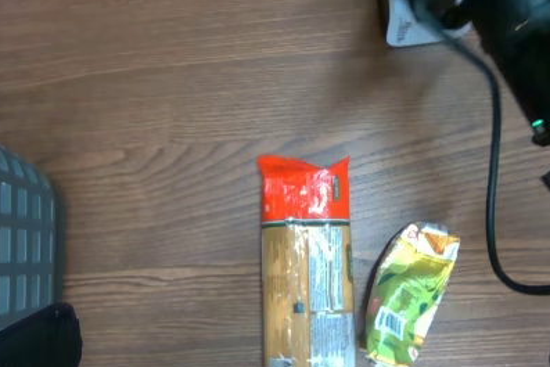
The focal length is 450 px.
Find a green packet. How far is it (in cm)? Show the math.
Pixel: (419, 258)
Edge pixels: (373, 284), (437, 308)
Apparent size = √((437 - 373)² + (308 - 284)²) = 68 px
Physical size ≈ 5.9 cm
Depth = focal length × physical size / apparent size = 450 × 5.9 / 68 = 39.0 cm
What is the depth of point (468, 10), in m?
0.294
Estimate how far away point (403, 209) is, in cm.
45.2
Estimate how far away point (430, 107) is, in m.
0.473
